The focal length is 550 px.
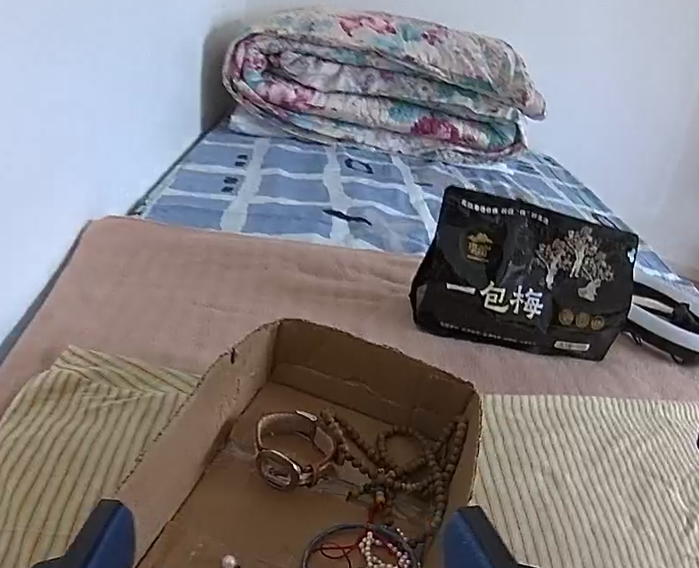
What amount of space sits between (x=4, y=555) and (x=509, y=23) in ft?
5.843

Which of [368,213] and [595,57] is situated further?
[595,57]

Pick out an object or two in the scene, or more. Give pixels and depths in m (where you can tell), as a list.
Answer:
- wristwatch (294,448)
- shallow cardboard box (194,468): 0.322 m

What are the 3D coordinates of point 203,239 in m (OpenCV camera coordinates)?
(-0.173, -0.056, 0.644)

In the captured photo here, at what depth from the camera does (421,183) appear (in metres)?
1.070

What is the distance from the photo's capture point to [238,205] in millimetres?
819

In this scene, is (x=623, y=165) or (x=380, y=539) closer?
(x=380, y=539)

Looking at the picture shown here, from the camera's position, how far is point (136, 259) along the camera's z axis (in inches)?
22.66

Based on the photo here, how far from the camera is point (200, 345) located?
469mm

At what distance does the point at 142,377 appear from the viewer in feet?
1.339

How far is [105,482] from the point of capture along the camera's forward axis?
0.312 m

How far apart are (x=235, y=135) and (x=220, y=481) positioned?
1012 millimetres

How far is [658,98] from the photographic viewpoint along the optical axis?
1.640m

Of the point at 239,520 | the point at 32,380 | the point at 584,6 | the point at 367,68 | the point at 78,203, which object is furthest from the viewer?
the point at 584,6

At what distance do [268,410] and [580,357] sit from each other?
0.367m

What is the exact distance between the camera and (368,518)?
0.330 m

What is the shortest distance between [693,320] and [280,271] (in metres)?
0.591

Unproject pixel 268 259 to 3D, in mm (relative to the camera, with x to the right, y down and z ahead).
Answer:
(-93, -29, 631)
